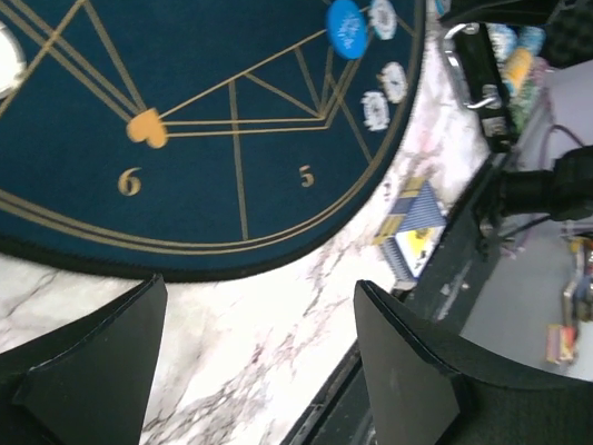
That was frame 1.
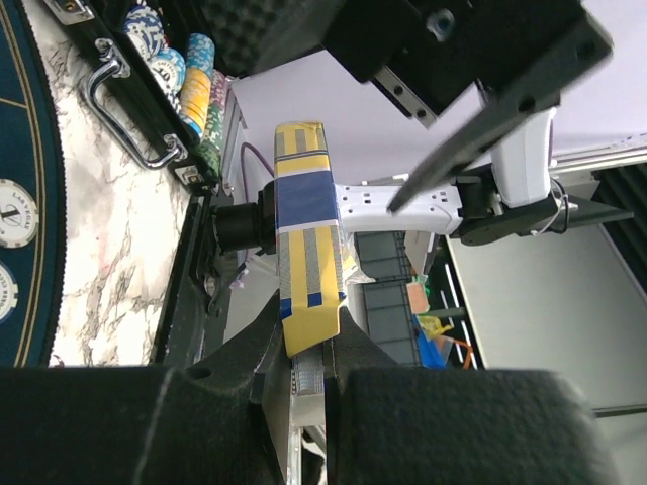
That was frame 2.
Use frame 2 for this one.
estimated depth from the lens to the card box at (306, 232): 0.125 m.
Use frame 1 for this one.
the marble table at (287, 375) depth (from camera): 0.339 m.
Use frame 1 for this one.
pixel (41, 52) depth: 0.210 m.
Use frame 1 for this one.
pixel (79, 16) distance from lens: 0.224 m.
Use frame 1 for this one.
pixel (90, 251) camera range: 0.226 m.
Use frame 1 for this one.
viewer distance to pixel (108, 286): 0.236 m.
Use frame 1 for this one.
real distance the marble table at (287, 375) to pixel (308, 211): 0.130 m.
